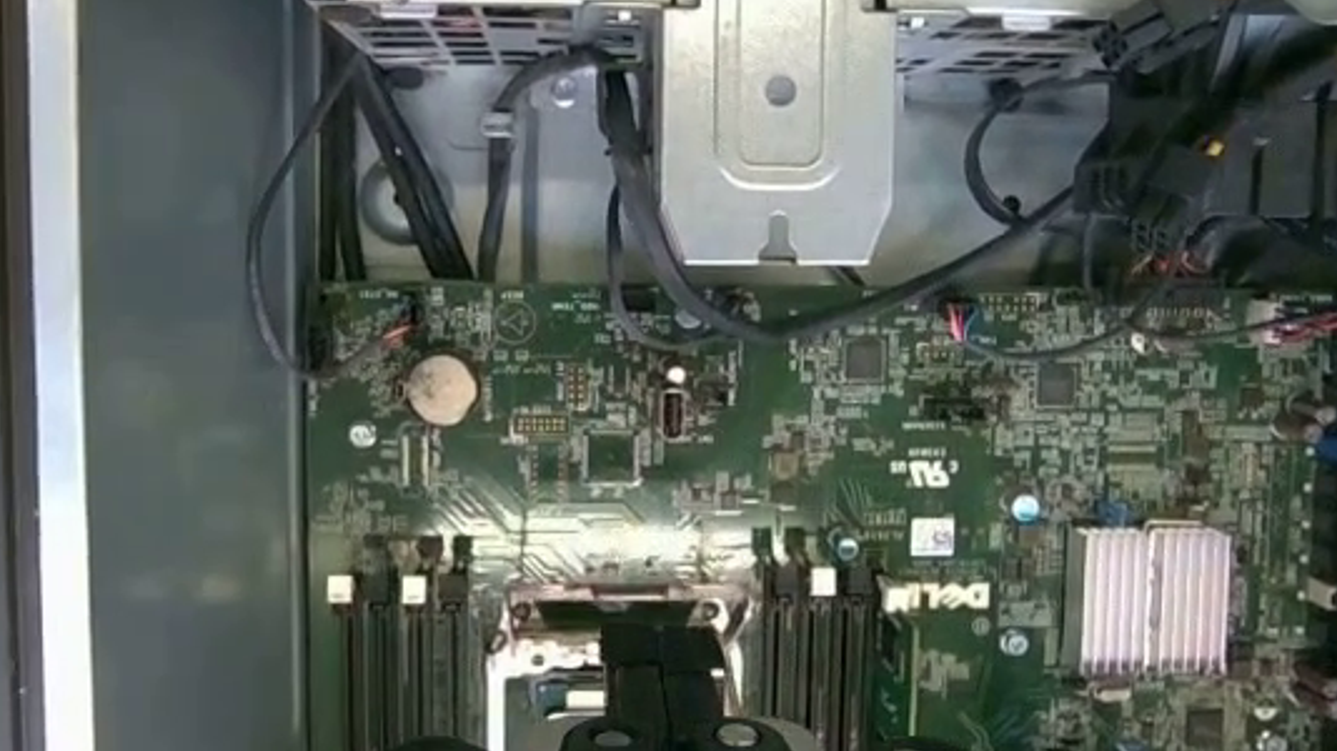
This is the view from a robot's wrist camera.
<question>In this image, is the heatsink at (1145, 589) narrower than 0.1 m? Reply YES or NO.</question>
<answer>YES</answer>
<question>What's the camera depth reading for the heatsink at (1145, 589)? Use a full sentence.</question>
<answer>In this image, the depth of the heatsink at (1145, 589) is roughly 0.291 m.</answer>
